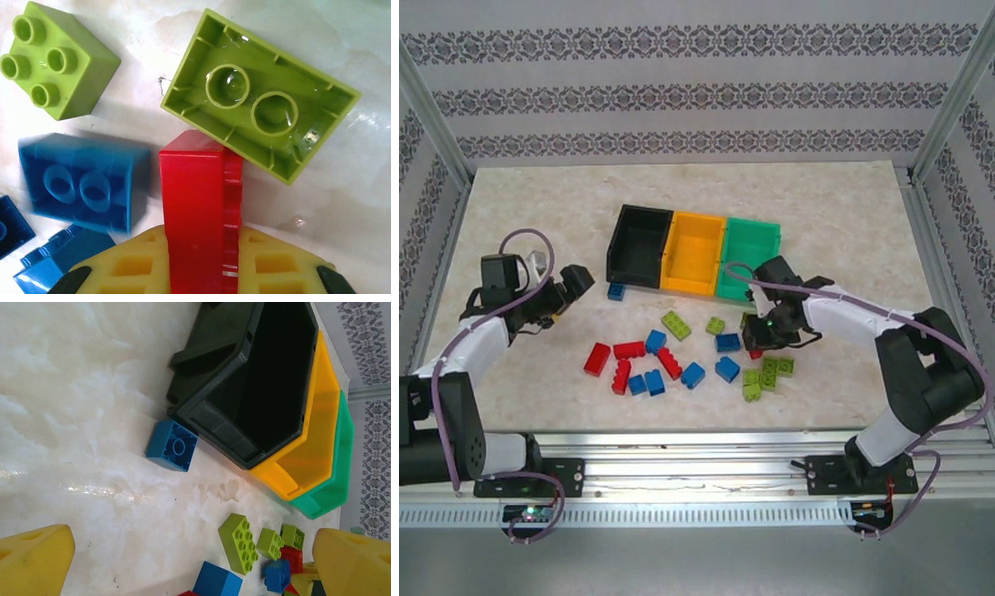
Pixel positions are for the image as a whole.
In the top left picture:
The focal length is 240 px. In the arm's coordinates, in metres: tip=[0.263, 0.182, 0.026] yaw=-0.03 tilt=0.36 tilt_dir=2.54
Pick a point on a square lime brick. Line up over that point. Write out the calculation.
Square lime brick: at (58, 61)
Going straight down, the gripper lands at: (197, 240)
Offset right in the image ≈ -0.054 m
Offset up in the image ≈ 0.067 m
Image right, in the arm's axes = (cos(yaw), sin(yaw)) = (cos(-0.03), sin(-0.03)) = (1.000, -0.030)
Image up, in the arm's axes = (-sin(yaw), cos(yaw)) = (0.030, 1.000)
Move = offset right × image right + offset up × image up = -0.054 × (1.000, -0.030) + 0.067 × (0.030, 1.000) = (-0.052, 0.069) m
Target = tip + move = (0.263, 0.182) + (-0.052, 0.069) = (0.211, 0.251) m
Length of the move = √((-0.052)² + 0.069²) = 0.086 m
Lined up before moving (within 0.02 m)? 0.086 ≥ 0.02, so no
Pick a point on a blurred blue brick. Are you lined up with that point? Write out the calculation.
Blurred blue brick: at (83, 190)
Going straight down, the gripper lands at: (197, 240)
Offset right in the image ≈ -0.049 m
Offset up in the image ≈ 0.017 m
Image right, in the arm's axes = (cos(yaw), sin(yaw)) = (cos(-0.03), sin(-0.03)) = (1.000, -0.030)
Image up, in the arm's axes = (-sin(yaw), cos(yaw)) = (0.030, 1.000)
Move = offset right × image right + offset up × image up = -0.049 × (1.000, -0.030) + 0.017 × (0.030, 1.000) = (-0.048, 0.018) m
Target = tip + move = (0.263, 0.182) + (-0.048, 0.018) = (0.215, 0.200) m
Length of the move = √((-0.048)² + 0.018²) = 0.051 m
Lined up (within 0.02 m)? 0.051 ≥ 0.02, so no
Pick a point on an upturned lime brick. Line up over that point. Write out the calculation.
Upturned lime brick: at (259, 113)
Going straight down, the gripper lands at: (197, 240)
Offset right in the image ≈ 0.020 m
Offset up in the image ≈ 0.048 m
Image right, in the arm's axes = (cos(yaw), sin(yaw)) = (cos(-0.03), sin(-0.03)) = (1.000, -0.030)
Image up, in the arm's axes = (-sin(yaw), cos(yaw)) = (0.030, 1.000)
Move = offset right × image right + offset up × image up = 0.020 × (1.000, -0.030) + 0.048 × (0.030, 1.000) = (0.021, 0.047) m
Target = tip + move = (0.263, 0.182) + (0.021, 0.047) = (0.284, 0.229) m
Length of the move = √(0.021² + 0.047²) = 0.051 m
Lined up before moving (within 0.02 m)? 0.051 ≥ 0.02, so no
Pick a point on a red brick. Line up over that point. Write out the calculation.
Red brick: at (198, 190)
Going straight down, the gripper lands at: (197, 240)
Offset right in the image ≈ 0.004 m
Offset up in the image ≈ 0.028 m
Image right, in the arm's axes = (cos(yaw), sin(yaw)) = (cos(-0.03), sin(-0.03)) = (1.000, -0.030)
Image up, in the arm's axes = (-sin(yaw), cos(yaw)) = (0.030, 1.000)
Move = offset right × image right + offset up × image up = 0.004 × (1.000, -0.030) + 0.028 × (0.030, 1.000) = (0.005, 0.028) m
Target = tip + move = (0.263, 0.182) + (0.005, 0.028) = (0.268, 0.210) m
Length of the move = √(0.005² + 0.028²) = 0.028 m
Lined up before moving (within 0.02 m)? 0.028 ≥ 0.02, so no
